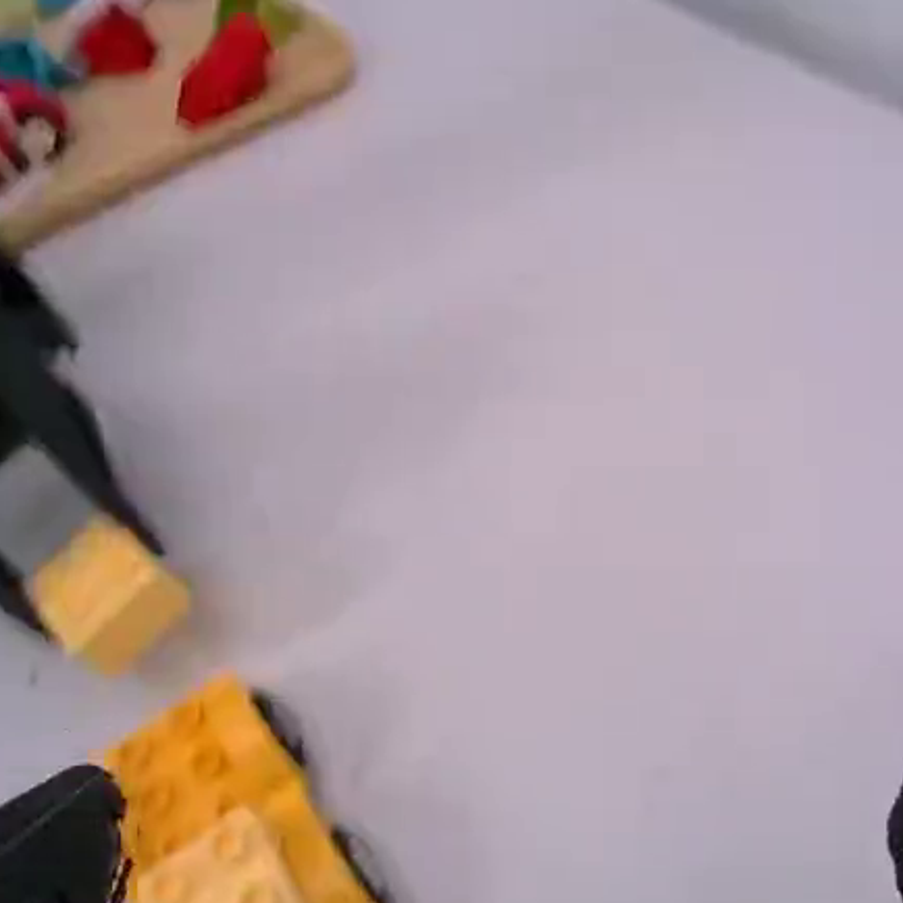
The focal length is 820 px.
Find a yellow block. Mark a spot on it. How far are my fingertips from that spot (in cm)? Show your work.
Where the fingertips would meet: at (512, 808), depth ~ 9.5 cm
Yellow block: at (102, 594), depth ~ 22.4 cm
Forward = object depth - fingertip depth = 22.4 - 9.5 = 12.9 cm
Right of the fingertips ~ -11.2 cm
Down from the fingertips ~ -1.1 cm
Straight-line distance = sqrt(forward**2 + right**2 + down**2) = sqrt(12.9**2 + (-11.2)**2 + (-1.1)**2) = 17.1 cm
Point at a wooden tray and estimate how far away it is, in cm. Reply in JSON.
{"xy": [132, 144], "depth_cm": 44.0}
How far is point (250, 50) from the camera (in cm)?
43.2
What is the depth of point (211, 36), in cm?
50.0
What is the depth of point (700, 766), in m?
0.23
